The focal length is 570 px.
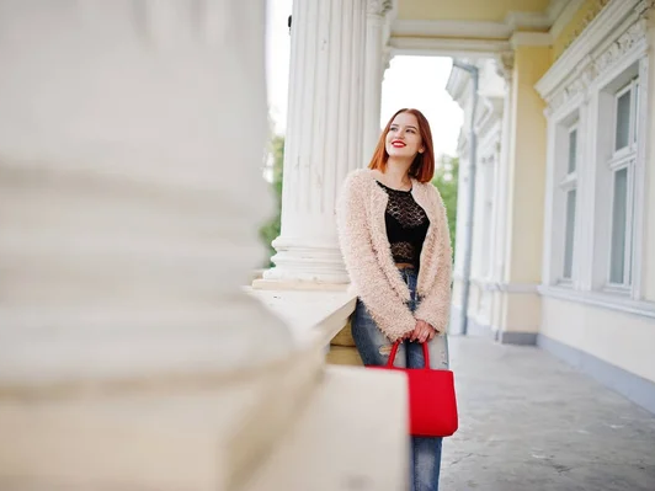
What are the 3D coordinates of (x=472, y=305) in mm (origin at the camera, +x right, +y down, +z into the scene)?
(3151, 1314, 12393)

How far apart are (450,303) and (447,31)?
7735 millimetres

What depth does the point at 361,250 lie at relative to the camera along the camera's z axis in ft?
7.81

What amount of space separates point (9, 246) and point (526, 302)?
9.17 metres

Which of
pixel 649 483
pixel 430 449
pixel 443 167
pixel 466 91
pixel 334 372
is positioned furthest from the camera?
pixel 443 167

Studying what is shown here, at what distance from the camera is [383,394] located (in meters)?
0.96

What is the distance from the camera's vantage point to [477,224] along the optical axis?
13095mm

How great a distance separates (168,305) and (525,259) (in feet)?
29.8

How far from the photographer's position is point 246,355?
625 mm

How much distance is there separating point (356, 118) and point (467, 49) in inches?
263

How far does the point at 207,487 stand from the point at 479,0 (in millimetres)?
9542

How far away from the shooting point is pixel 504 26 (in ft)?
30.5

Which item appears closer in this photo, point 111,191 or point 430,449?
point 111,191

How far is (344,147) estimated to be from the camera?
349cm

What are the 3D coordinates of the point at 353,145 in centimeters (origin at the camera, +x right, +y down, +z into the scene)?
(16, -62, 353)

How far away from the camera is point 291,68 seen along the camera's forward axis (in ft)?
11.7

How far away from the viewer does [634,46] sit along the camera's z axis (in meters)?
5.50

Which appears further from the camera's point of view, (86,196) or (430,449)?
(430,449)

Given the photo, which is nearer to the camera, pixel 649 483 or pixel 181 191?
pixel 181 191

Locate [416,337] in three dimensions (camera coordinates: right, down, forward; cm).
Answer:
(38, 39, 240)

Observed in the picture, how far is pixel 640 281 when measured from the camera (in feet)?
17.4

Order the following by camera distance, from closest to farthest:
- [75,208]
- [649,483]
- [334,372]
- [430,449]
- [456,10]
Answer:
[75,208]
[334,372]
[430,449]
[649,483]
[456,10]

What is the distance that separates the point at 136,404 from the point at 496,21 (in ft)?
33.0
